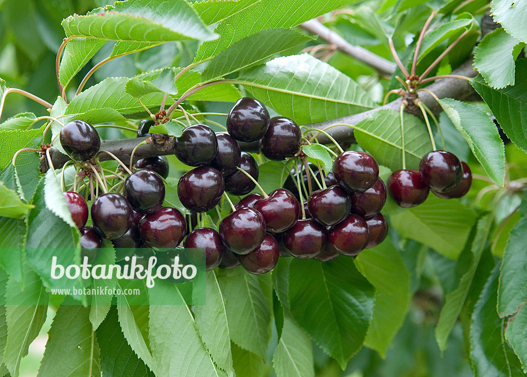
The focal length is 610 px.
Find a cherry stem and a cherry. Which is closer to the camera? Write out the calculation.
Cherry stem: at (253, 181), depth ≈ 32.6 cm
Cherry: at (243, 230), depth ≈ 29.2 cm
Depths: 29.2 < 32.6
Closer to the camera: cherry
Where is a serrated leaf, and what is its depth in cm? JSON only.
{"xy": [305, 89], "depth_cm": 36.3}
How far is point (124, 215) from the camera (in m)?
0.284
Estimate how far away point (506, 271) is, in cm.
36.0
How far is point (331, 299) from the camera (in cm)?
36.2
